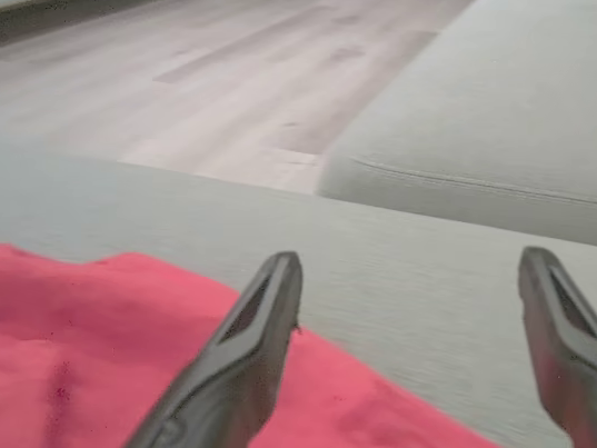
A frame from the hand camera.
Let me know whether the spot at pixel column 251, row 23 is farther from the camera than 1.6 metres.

yep

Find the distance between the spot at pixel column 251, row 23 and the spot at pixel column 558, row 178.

approx. 2.13 metres

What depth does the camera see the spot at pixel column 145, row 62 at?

approx. 1.98 metres

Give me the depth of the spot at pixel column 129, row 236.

approx. 0.36 metres

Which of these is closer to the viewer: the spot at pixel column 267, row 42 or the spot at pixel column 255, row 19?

the spot at pixel column 267, row 42

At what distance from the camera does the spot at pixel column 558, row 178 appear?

approx. 0.46 metres

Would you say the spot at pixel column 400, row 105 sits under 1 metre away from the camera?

yep

